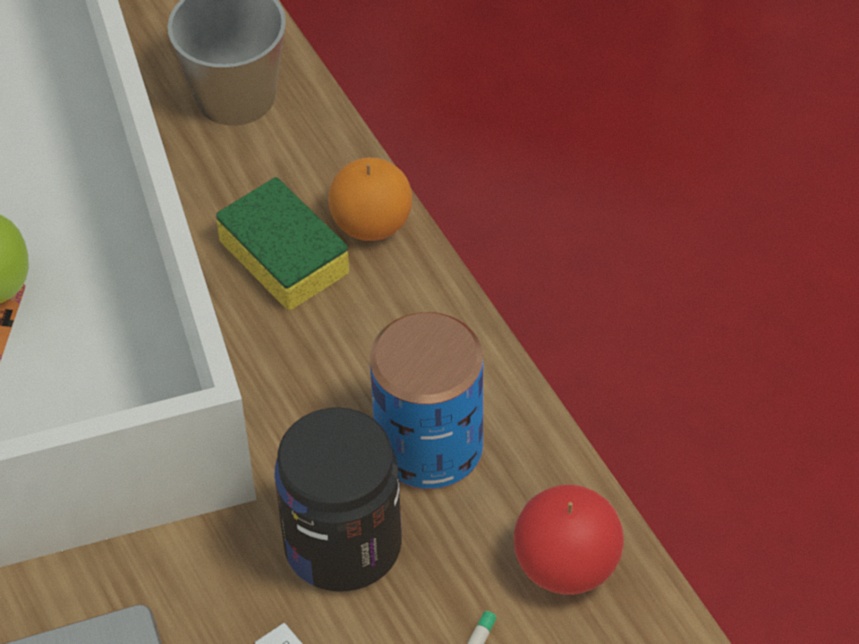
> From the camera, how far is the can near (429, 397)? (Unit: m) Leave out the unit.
1.54
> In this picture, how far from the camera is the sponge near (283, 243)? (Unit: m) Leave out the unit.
1.72
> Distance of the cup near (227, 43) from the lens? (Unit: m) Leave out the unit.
1.85
